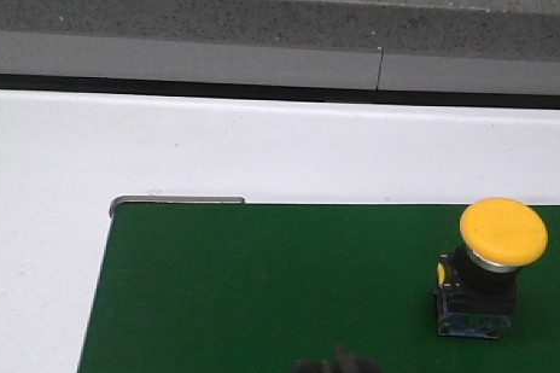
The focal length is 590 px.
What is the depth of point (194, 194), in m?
0.452
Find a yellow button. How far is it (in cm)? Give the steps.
Pixel: (502, 228)
Edge pixels: (460, 231), (546, 231)
Size in the image = 546 - 460 = 86 px
Physical size ≈ 3.7 cm
Depth = focal length × physical size / size in the image = 590 × 3.7 / 86 = 25.4 cm
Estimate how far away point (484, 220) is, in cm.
26.9
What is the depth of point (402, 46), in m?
0.487
